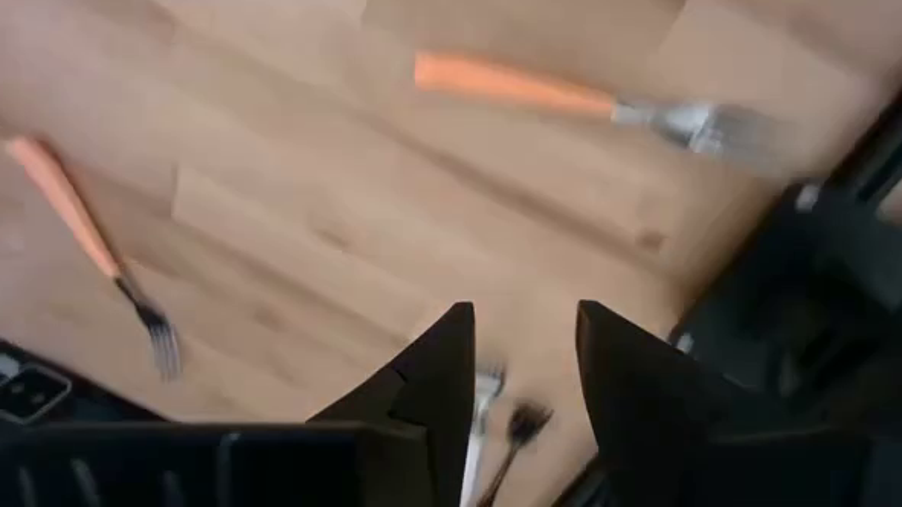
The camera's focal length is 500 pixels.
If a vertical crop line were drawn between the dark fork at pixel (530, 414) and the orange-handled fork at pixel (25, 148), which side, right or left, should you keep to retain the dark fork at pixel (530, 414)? right
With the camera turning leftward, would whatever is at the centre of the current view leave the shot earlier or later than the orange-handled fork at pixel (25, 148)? earlier
